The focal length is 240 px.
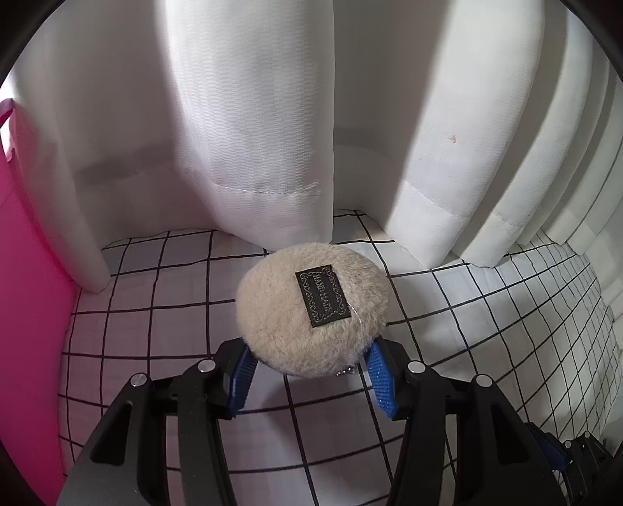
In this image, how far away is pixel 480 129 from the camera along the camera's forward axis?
0.09m

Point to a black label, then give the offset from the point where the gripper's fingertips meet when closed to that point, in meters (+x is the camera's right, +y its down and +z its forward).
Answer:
(322, 295), offset (0.004, -0.022, -0.037)

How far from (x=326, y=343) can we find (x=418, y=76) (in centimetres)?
15.9

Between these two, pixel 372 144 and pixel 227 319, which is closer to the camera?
pixel 227 319

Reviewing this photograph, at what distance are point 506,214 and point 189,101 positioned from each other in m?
0.24

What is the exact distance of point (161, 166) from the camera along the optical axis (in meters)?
0.15

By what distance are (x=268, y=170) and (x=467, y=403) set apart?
143 mm

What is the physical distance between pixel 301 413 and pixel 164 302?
12.6 centimetres

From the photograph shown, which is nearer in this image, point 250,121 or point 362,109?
point 250,121

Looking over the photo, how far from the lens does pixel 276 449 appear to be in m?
0.11

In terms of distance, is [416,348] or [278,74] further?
[416,348]

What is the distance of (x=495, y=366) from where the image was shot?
0.14 m

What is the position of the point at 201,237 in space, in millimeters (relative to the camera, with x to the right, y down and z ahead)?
(-98, -22, 196)

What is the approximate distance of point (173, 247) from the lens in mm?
188

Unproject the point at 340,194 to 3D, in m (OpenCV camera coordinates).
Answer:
(0.027, -0.063, 0.218)

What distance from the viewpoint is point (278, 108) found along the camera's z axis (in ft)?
0.30

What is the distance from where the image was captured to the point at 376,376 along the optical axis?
3.45 inches

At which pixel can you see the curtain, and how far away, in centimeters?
[253, 136], 10.5 centimeters

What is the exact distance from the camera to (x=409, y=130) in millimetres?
136
